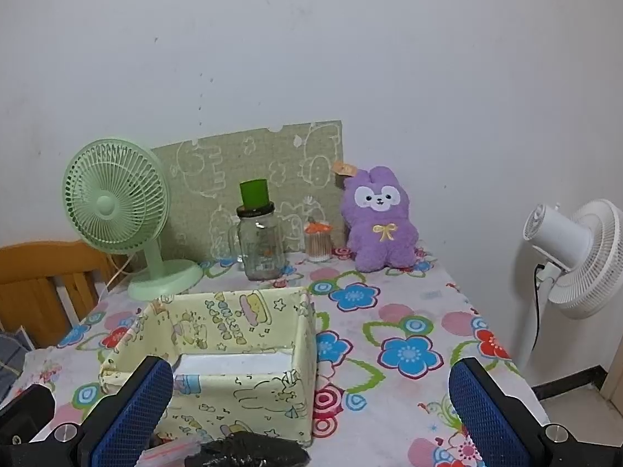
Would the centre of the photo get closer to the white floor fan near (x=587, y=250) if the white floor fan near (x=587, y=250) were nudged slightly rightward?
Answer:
no
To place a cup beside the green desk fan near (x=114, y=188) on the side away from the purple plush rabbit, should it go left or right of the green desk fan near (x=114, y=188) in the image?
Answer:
left
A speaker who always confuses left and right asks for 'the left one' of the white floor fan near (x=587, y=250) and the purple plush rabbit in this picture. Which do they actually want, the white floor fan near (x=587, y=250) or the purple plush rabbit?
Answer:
the white floor fan
